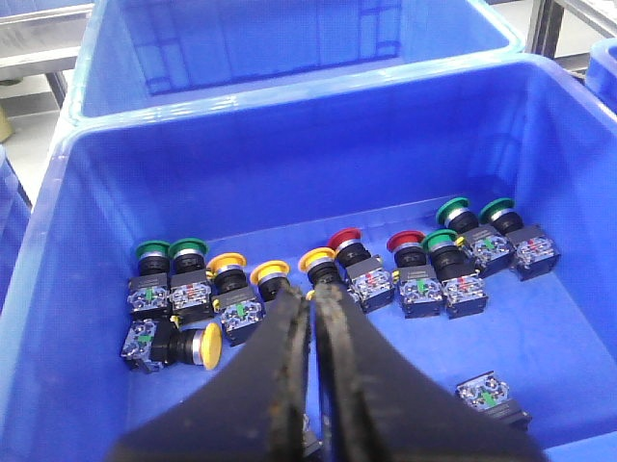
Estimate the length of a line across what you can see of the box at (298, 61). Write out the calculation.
True size ≈ 37.1 cm
Edge pixels: (78, 61), (468, 61)
Size in the image = 468 - 78 = 390 px
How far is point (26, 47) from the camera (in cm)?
88.3
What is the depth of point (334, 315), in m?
0.094
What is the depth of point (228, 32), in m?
0.654
